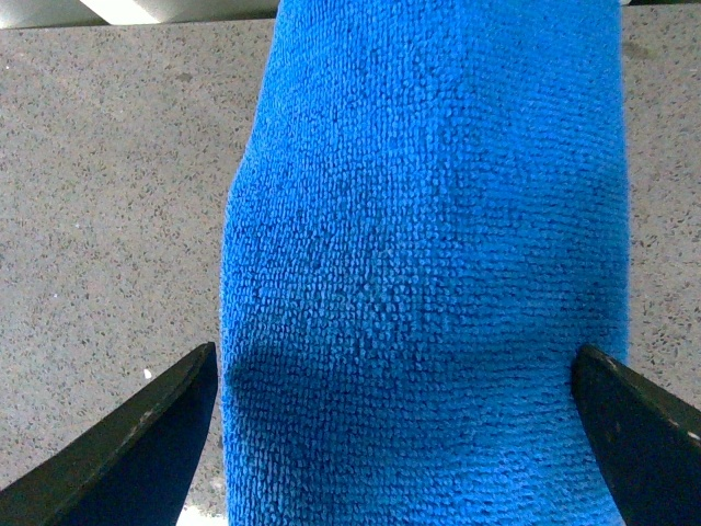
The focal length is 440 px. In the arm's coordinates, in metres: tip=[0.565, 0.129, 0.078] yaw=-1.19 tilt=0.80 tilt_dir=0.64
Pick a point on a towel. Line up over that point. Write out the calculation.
Towel: at (427, 252)
Where the gripper would land: (388, 361)
Gap right in the picture ≈ 0.011 m
Gap up in the picture ≈ 0.022 m
Picture right, in the arm's axes = (cos(yaw), sin(yaw)) = (cos(-1.19), sin(-1.19)) = (0.372, -0.928)
Picture up, in the arm's axes = (-sin(yaw), cos(yaw)) = (0.928, 0.372)
Move = gap right × picture right + gap up × picture up = 0.011 × (0.372, -0.928) + 0.022 × (0.928, 0.372) = (0.025, -0.002) m
New position = tip + move = (0.565, 0.129) + (0.025, -0.002) = (0.590, 0.127) m
Distance to move = √(0.025² + (-0.002)²) = 0.025 m
Already lined up (within 0.02 m)? 0.025 ≥ 0.02, so no
